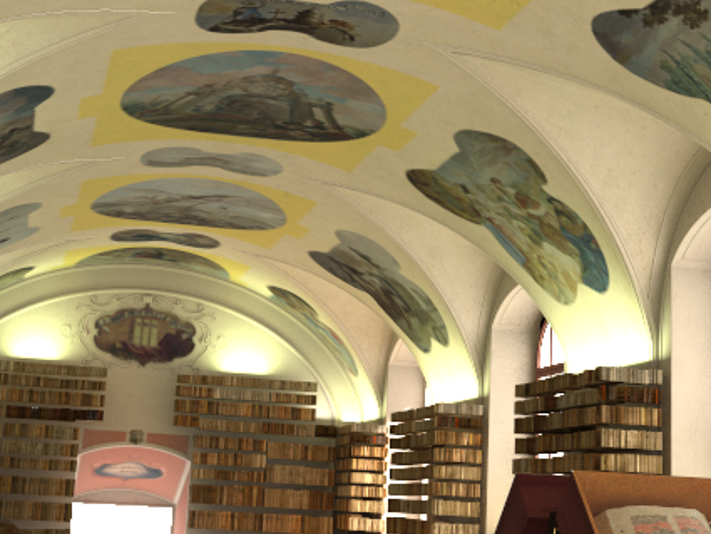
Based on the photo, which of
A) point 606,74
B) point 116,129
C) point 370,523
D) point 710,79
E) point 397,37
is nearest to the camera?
point 710,79

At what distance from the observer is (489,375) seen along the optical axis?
1089 inches

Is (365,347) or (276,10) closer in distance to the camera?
(276,10)

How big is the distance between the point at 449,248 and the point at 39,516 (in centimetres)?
1306

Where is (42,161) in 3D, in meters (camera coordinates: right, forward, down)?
(-4.96, 23.42, -1.67)

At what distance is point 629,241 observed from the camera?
20080mm

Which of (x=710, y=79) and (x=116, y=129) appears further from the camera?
(x=116, y=129)

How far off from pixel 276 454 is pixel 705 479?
29937 millimetres

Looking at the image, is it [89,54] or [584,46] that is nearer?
[584,46]

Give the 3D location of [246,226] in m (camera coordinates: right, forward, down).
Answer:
(-2.23, 30.41, -0.83)

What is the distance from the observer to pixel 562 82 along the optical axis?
1798 cm

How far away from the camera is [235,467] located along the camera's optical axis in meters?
36.3

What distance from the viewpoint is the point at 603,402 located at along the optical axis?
65.8 ft

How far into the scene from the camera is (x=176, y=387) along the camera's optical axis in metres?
35.5

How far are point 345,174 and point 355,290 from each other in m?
7.25

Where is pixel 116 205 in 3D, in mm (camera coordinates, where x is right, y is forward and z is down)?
(-4659, 28851, -1212)

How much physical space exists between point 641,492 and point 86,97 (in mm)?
15384

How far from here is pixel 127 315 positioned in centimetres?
3622

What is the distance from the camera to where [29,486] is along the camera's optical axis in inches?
1352

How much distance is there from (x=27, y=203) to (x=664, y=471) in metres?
12.5

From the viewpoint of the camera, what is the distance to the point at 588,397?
67.2ft

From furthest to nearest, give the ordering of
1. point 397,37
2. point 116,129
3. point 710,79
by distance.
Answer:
1. point 116,129
2. point 397,37
3. point 710,79

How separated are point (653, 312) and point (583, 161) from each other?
2481mm
